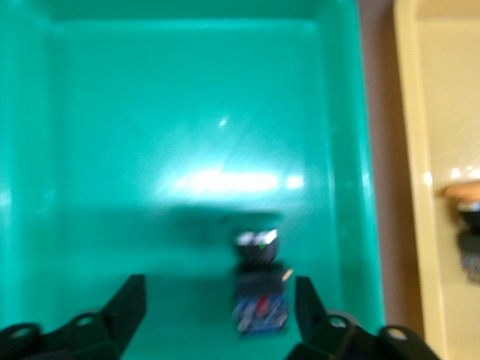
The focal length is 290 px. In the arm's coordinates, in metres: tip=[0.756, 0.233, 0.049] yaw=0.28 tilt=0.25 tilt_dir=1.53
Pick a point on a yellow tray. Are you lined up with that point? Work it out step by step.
Yellow tray: pixel (437, 30)
Going straight down, the gripper lands at: (221, 269)
Offset right in the image ≈ 0.183 m
Offset up in the image ≈ 0.192 m
Image right, in the arm's axes = (cos(yaw), sin(yaw)) = (cos(0.28), sin(0.28)) = (0.961, 0.276)
Image up, in the arm's axes = (-sin(yaw), cos(yaw)) = (-0.276, 0.961)
Move = offset right * image right + offset up * image up = 0.183 * (0.961, 0.276) + 0.192 * (-0.276, 0.961) = (0.123, 0.235) m
Target = tip + move = (0.756, 0.233) + (0.123, 0.235) = (0.879, 0.468) m
Distance to move = sqrt(0.123^2 + 0.235^2) = 0.265 m
Lined up (within 0.02 m)? 0.265 >= 0.02, so no
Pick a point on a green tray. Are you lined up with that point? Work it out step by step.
Green tray: pixel (157, 118)
Going straight down, the gripper lands at: (221, 269)
Offset right in the image ≈ -0.047 m
Offset up in the image ≈ 0.115 m
Image right, in the arm's axes = (cos(yaw), sin(yaw)) = (cos(0.28), sin(0.28)) = (0.961, 0.276)
Image up, in the arm's axes = (-sin(yaw), cos(yaw)) = (-0.276, 0.961)
Move = offset right * image right + offset up * image up = -0.047 * (0.961, 0.276) + 0.115 * (-0.276, 0.961) = (-0.077, 0.098) m
Target = tip + move = (0.756, 0.233) + (-0.077, 0.098) = (0.679, 0.331) m
Distance to move = sqrt((-0.077)^2 + 0.098^2) = 0.125 m
Lined up (within 0.02 m)? 0.125 >= 0.02, so no
